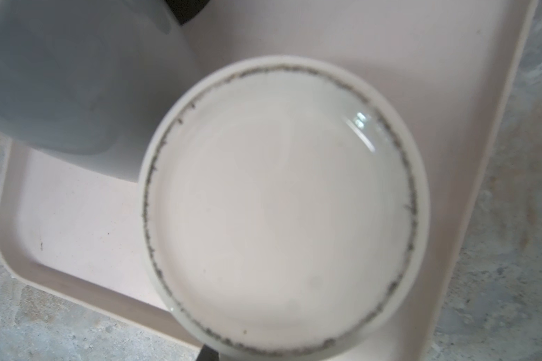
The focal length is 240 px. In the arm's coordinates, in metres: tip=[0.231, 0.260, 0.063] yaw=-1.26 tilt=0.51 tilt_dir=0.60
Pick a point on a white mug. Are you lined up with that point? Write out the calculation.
White mug: at (285, 192)
Spot straight below the gripper: (247, 347)
Gap right in the picture ~ 0.015 m
Gap up in the picture ~ 0.055 m
Picture right, in the arm's axes = (cos(yaw), sin(yaw)) = (cos(-1.26), sin(-1.26)) = (0.306, -0.952)
Picture up, in the arm's axes = (-sin(yaw), cos(yaw)) = (0.952, 0.306)
Move = gap right * picture right + gap up * picture up = 0.015 * (0.306, -0.952) + 0.055 * (0.952, 0.306) = (0.057, 0.003) m
New position = tip + move = (0.231, 0.260) + (0.057, 0.003) = (0.288, 0.263) m
Distance to move = sqrt(0.057**2 + 0.003**2) = 0.057 m
Lined up (within 0.02 m)? 0.057 >= 0.02, so no
